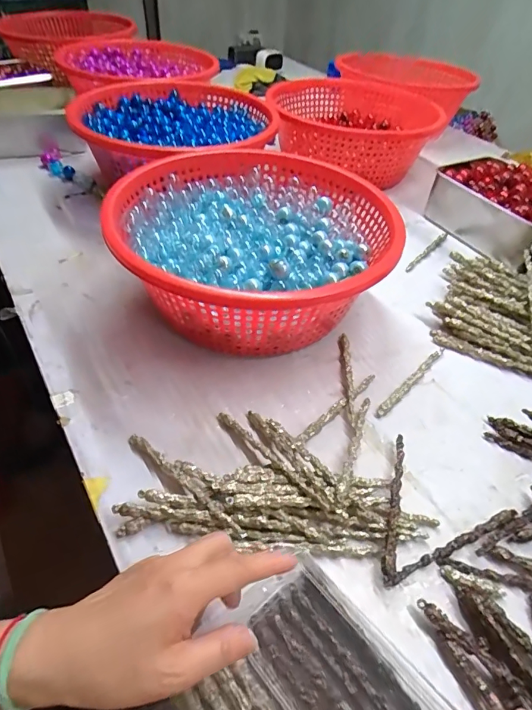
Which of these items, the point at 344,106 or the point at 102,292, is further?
the point at 344,106

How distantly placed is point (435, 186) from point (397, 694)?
0.757 meters

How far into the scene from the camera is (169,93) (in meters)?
0.863

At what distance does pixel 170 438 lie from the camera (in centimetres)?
44.5

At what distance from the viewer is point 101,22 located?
108.0 cm

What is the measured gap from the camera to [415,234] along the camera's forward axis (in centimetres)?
77.1

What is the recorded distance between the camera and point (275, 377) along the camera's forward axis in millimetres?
520

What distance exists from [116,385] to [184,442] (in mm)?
117

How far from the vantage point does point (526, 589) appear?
14.58 inches

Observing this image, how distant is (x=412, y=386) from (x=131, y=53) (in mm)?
1096

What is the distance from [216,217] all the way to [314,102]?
1.820ft

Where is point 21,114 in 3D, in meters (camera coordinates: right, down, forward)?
(-0.489, -0.482, 0.862)

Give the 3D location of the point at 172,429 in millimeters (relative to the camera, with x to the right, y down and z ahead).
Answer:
(-99, 78, 453)

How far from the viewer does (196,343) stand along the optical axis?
53.2cm

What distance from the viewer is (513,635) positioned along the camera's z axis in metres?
0.338

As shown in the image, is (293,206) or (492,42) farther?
(492,42)

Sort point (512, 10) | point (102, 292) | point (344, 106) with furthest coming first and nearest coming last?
point (512, 10) → point (344, 106) → point (102, 292)

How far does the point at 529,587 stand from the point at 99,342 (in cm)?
51.4

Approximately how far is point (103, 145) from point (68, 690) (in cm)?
67.3

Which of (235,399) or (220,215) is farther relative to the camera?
(220,215)

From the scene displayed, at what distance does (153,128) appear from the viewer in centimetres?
81.6

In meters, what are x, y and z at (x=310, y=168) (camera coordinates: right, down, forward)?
(0.068, -0.286, 0.659)

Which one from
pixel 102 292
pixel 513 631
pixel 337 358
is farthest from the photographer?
pixel 102 292
